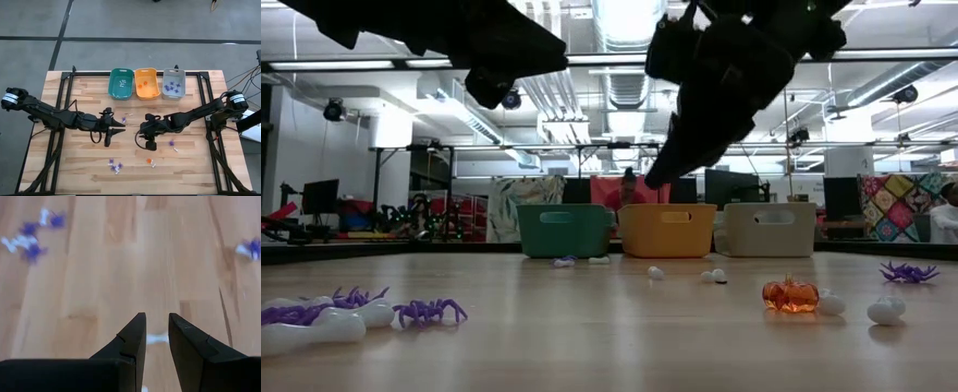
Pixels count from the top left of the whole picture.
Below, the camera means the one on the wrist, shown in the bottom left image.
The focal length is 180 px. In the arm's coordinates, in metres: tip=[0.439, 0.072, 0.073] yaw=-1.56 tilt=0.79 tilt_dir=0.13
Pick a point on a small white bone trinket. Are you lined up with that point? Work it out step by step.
Small white bone trinket: pixel (157, 338)
Spot straight below the gripper: (162, 341)
Offset right in the image ≈ -0.005 m
Offset up in the image ≈ 0.003 m
Image right, in the arm's axes = (cos(yaw), sin(yaw)) = (cos(-1.56), sin(-1.56)) = (0.011, -1.000)
Image up, in the arm's axes = (-sin(yaw), cos(yaw)) = (1.000, 0.011)
Move = offset right × image right + offset up × image up = -0.005 × (0.011, -1.000) + 0.003 × (1.000, 0.011) = (0.003, 0.005) m
New position = tip + move = (0.439, 0.072) + (0.003, 0.005) = (0.442, 0.077) m
Distance to move = √(0.003² + 0.005²) = 0.006 m
Lined up (within 0.02 m)? 0.006 < 0.02, so yes
